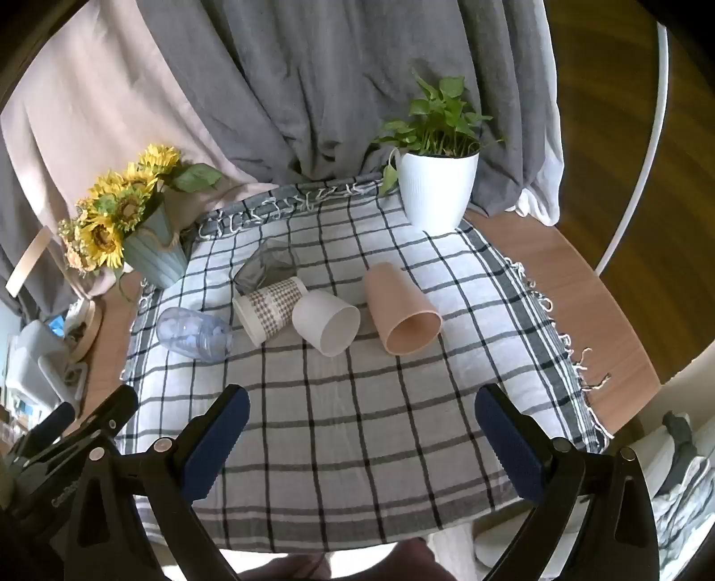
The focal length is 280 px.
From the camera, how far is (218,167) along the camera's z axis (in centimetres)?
48.4

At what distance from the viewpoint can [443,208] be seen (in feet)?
1.393

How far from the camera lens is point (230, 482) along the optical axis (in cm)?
25.3

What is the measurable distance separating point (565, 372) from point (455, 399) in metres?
0.162

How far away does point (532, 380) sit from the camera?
289mm

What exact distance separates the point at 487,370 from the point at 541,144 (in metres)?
0.416

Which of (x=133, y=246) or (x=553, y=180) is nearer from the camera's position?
(x=133, y=246)

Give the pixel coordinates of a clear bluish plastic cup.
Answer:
[194, 335]

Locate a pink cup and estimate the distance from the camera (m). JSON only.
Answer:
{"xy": [399, 308], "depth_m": 0.299}

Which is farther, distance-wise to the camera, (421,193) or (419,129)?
(421,193)

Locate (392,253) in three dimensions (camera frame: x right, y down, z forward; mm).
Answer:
(52, -90, 449)

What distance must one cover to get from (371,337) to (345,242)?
0.658 feet

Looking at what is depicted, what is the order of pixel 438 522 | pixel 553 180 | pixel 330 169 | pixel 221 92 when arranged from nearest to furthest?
pixel 438 522 < pixel 221 92 < pixel 553 180 < pixel 330 169

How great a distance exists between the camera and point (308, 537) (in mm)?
213

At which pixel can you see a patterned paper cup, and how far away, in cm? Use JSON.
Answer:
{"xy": [270, 308], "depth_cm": 33.3}

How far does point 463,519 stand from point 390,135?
0.491m

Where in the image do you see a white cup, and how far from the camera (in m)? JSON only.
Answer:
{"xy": [325, 320], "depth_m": 0.302}

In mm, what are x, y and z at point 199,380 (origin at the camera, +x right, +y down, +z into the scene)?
(-236, 106, 342)

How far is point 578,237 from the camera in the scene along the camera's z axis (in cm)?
41.2

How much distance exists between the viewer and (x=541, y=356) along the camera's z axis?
1.000ft

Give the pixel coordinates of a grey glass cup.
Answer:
(267,265)

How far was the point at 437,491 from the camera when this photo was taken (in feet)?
0.765

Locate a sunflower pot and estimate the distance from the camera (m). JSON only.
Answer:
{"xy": [156, 259], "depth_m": 0.415}
